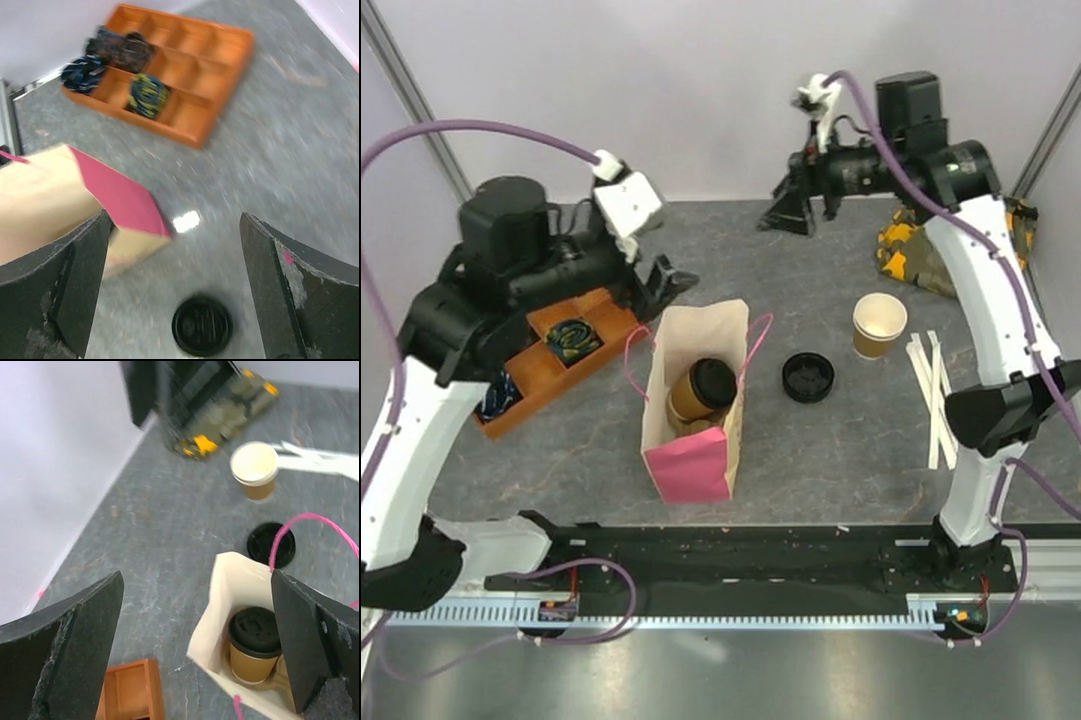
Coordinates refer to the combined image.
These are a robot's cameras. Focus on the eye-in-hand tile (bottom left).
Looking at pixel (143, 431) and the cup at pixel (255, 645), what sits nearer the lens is the cup at pixel (255, 645).
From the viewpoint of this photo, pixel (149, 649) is 579 mm away.
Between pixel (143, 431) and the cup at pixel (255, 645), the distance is 664 mm.
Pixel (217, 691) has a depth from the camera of 506 mm.
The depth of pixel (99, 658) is 115 mm.
